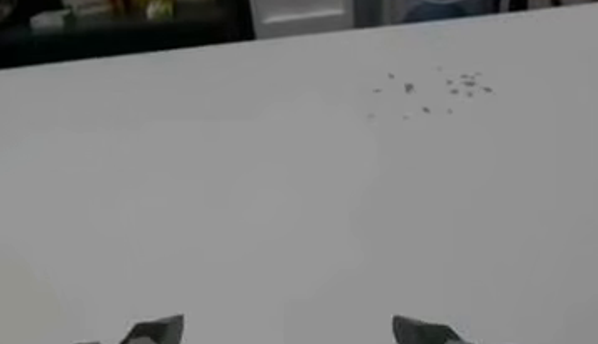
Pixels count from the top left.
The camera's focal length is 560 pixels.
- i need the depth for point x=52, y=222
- Approximately 42.6 cm.
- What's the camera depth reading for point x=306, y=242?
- Approximately 37.8 cm.
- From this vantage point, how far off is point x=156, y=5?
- Approximately 175.1 cm.
